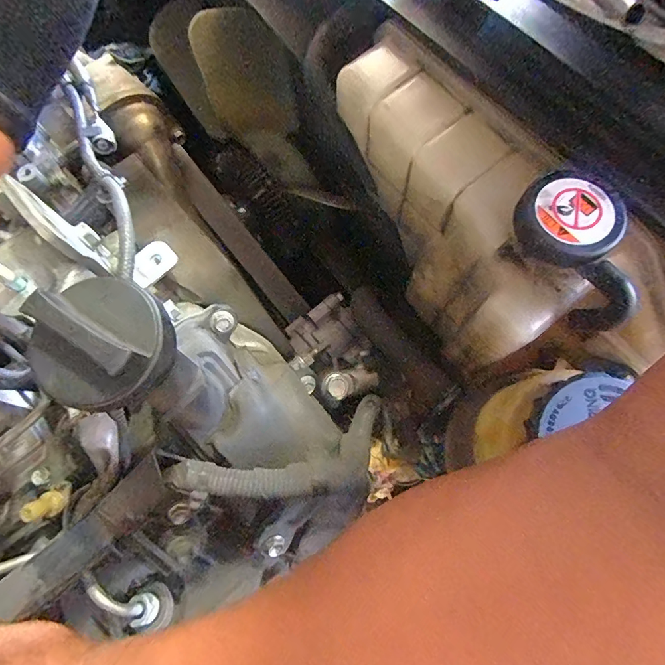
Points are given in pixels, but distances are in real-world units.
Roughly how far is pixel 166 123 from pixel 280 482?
372 mm

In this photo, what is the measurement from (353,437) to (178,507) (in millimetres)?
114

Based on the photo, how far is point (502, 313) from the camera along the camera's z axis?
9.16 inches

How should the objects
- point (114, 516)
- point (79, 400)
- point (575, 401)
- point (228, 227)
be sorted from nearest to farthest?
1. point (79, 400)
2. point (575, 401)
3. point (114, 516)
4. point (228, 227)

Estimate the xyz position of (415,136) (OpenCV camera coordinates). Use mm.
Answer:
(50, -119, 253)

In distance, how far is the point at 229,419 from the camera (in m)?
0.24

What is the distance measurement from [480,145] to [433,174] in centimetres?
3.2

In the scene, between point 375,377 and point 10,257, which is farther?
point 375,377

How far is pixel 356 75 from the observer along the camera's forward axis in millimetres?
265

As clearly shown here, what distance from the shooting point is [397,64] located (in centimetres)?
26.5

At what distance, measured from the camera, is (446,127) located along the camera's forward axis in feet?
0.82

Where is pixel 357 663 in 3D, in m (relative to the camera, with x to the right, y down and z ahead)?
(0.009, 0.115, 0.144)

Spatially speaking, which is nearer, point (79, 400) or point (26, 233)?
point (79, 400)

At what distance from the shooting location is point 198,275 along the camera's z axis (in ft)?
1.00

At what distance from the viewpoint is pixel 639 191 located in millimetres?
257

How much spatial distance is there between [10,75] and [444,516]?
0.30m

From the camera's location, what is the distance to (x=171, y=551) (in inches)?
9.93

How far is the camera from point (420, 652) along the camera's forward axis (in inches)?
5.36

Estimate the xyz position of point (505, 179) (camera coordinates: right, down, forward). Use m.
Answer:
(0.099, -0.088, 0.239)

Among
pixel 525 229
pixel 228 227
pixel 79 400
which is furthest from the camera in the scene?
pixel 228 227

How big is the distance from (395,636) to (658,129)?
328mm

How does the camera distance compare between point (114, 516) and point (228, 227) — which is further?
point (228, 227)

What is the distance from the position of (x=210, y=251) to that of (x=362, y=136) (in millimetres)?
135
